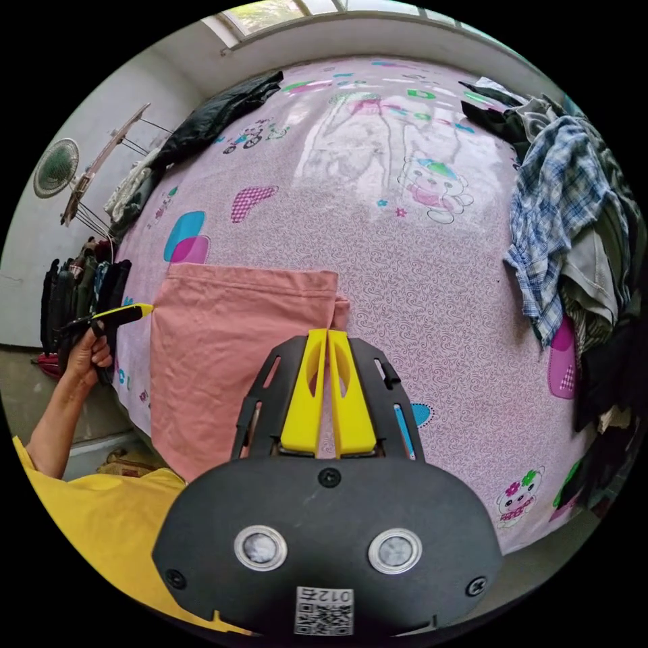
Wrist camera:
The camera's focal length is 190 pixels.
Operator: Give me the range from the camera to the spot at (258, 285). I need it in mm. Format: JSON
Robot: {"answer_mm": 236}
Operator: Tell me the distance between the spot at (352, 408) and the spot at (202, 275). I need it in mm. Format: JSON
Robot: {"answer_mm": 309}
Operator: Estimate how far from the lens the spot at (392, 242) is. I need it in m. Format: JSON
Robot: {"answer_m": 0.216}
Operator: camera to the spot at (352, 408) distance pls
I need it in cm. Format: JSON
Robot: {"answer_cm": 7.1}
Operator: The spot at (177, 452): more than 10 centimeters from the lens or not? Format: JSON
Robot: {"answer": true}
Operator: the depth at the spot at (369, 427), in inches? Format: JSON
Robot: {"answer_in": 2.5}
